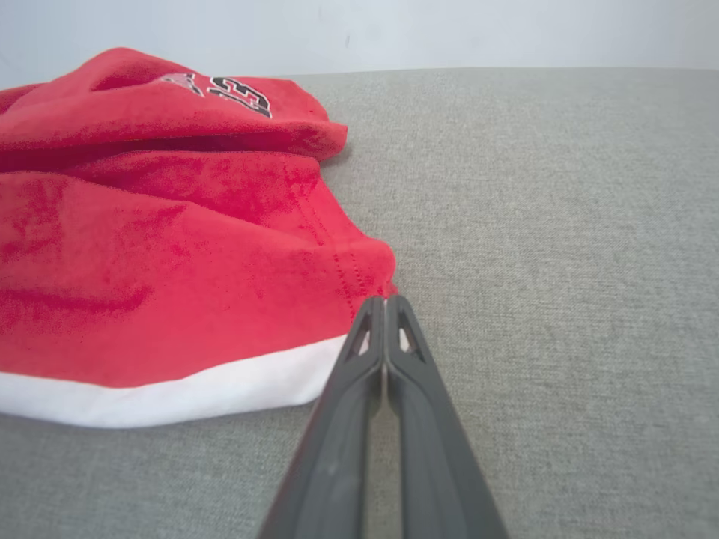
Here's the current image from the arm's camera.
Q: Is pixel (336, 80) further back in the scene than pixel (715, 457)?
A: Yes
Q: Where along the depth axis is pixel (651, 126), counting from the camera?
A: 22.9 centimetres
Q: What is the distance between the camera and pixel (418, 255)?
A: 16.9 centimetres
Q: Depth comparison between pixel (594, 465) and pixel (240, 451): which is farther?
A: Pixel (240, 451)
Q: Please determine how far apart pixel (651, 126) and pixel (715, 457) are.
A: 22.0 centimetres
